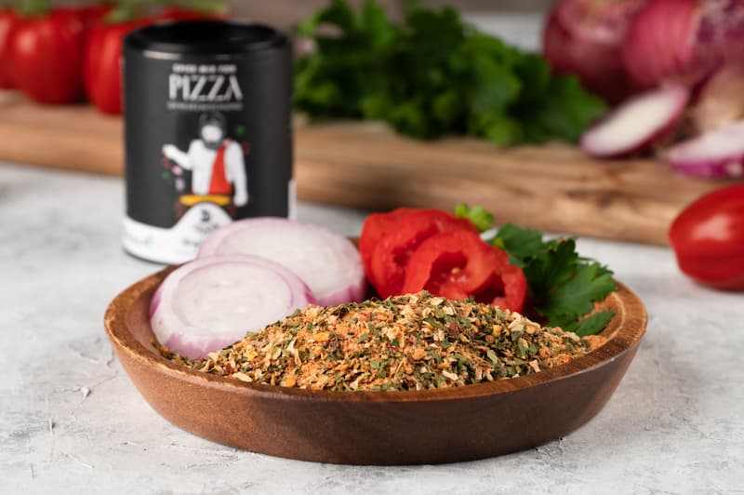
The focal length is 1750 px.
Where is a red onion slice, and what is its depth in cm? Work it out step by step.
Position in the image: (297, 255)
Edges: (219, 229), (365, 283)
Span in the image = √((365 − 219)² + (283 − 229)²) = 156 px
Physical span ≈ 5.5 cm
Distance from the camera = focal length × physical span ÷ span in the image = 1750 × 5.5 ÷ 156 = 61.7 cm
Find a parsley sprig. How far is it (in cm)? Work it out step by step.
Position in the image: (554, 275)
Edges: (459, 205), (608, 322)
Span in the image = √((608 − 459)² + (322 − 205)²) = 189 px
Physical span ≈ 6.6 cm
Distance from the camera = focal length × physical span ÷ span in the image = 1750 × 6.6 ÷ 189 = 61.1 cm
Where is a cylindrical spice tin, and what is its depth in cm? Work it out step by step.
Position in the image: (204, 133)
Edges: (176, 261), (228, 23)
Span in the image = √((228 − 176)² + (261 − 23)²) = 244 px
Physical span ≈ 9.5 cm
Distance from the camera = focal length × physical span ÷ span in the image = 1750 × 9.5 ÷ 244 = 68.1 cm
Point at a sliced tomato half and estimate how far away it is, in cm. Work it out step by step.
Position in the image: (465, 271)
Edges: (409, 257), (526, 286)
Span in the image = √((526 − 409)² + (286 − 257)²) = 121 px
Physical span ≈ 4.1 cm
Distance from the camera = focal length × physical span ÷ span in the image = 1750 × 4.1 ÷ 121 = 59.3 cm
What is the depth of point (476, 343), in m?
0.530
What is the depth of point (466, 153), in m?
0.830
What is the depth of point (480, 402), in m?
0.504
